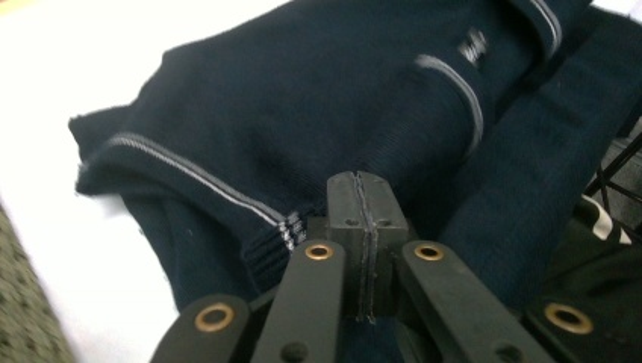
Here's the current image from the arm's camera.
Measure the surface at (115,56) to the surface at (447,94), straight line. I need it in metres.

Roughly 0.295 m

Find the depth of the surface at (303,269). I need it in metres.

Roughly 0.066 m

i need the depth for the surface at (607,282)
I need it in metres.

Roughly 0.239 m

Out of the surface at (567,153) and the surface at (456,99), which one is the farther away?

The surface at (567,153)

